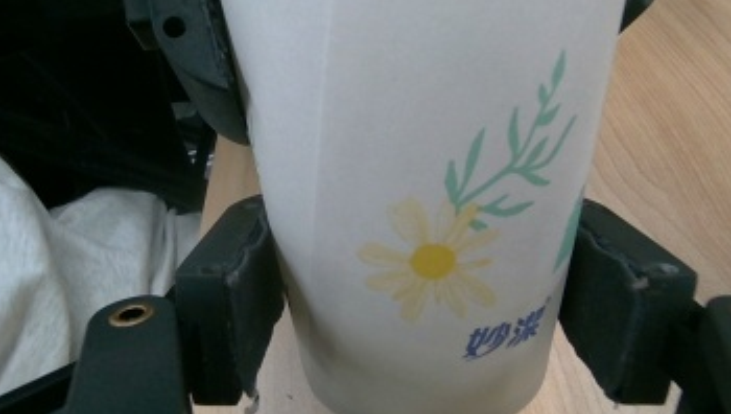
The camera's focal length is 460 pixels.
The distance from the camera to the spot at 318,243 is 7.2 cm.
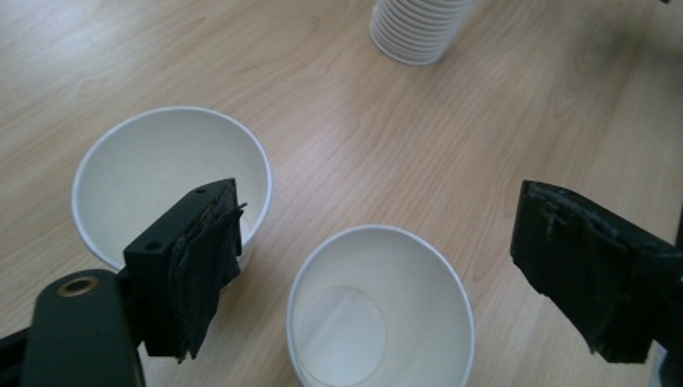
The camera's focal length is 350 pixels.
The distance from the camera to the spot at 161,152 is 15.9 cm.
